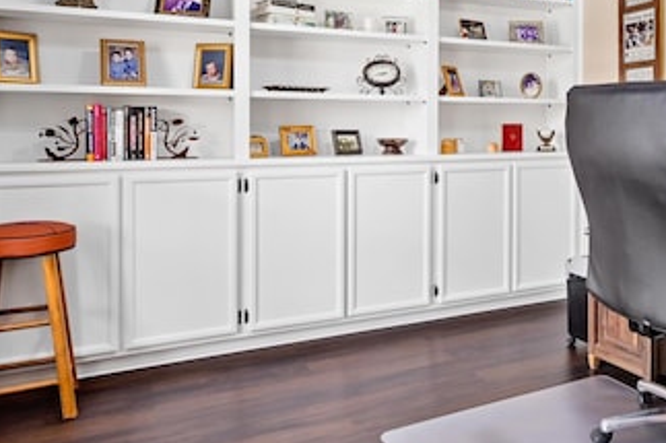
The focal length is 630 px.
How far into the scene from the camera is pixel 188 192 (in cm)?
294

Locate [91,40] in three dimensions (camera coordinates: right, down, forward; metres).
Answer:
(-1.06, -0.83, 3.04)

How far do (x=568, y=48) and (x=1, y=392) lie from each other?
3.21m

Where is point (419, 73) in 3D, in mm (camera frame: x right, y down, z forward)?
(482, -825, 3409)

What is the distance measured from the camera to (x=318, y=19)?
329 cm

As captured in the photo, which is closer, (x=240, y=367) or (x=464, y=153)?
(x=240, y=367)

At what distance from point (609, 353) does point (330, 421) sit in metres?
1.19

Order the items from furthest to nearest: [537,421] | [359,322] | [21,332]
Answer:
[359,322], [21,332], [537,421]

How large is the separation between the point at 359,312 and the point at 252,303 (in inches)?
21.1

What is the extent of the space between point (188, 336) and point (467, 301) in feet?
4.68

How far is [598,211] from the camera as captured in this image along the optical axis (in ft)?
6.15

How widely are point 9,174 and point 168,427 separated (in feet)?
3.82

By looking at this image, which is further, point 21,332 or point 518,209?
point 518,209

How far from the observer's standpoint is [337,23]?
10.8 ft

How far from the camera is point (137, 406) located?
264 cm

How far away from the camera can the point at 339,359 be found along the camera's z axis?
2.98m

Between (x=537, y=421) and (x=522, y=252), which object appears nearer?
(x=537, y=421)

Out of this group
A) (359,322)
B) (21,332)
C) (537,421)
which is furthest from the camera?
(359,322)

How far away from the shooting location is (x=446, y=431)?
2219mm

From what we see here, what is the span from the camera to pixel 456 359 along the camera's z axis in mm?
2868

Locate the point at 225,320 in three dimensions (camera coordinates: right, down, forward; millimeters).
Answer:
(-456, 433, 3073)

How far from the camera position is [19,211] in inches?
109

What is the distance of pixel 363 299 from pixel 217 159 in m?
0.99
